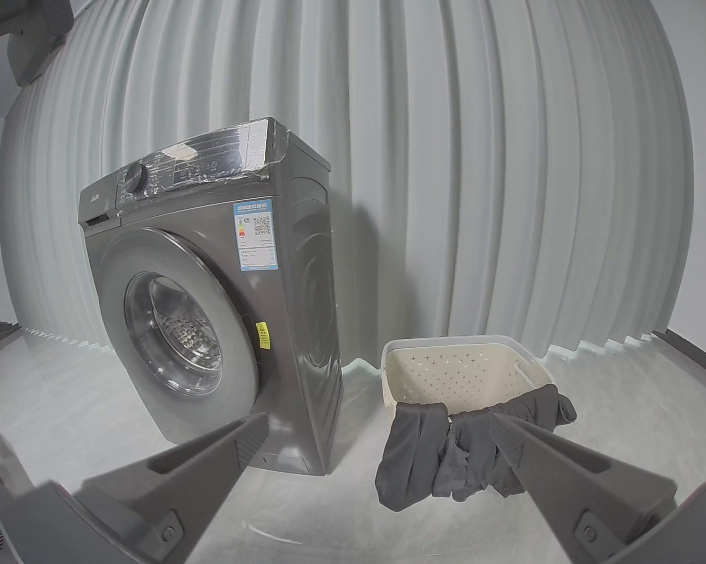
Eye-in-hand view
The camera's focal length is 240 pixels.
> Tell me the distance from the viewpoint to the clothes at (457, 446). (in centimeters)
36.7cm.
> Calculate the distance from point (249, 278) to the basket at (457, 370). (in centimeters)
60.1cm.
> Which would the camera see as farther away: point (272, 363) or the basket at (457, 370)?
The basket at (457, 370).
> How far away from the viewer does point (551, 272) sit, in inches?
33.8in.
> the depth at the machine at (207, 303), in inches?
15.1in.
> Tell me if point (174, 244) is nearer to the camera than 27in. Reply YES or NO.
YES.
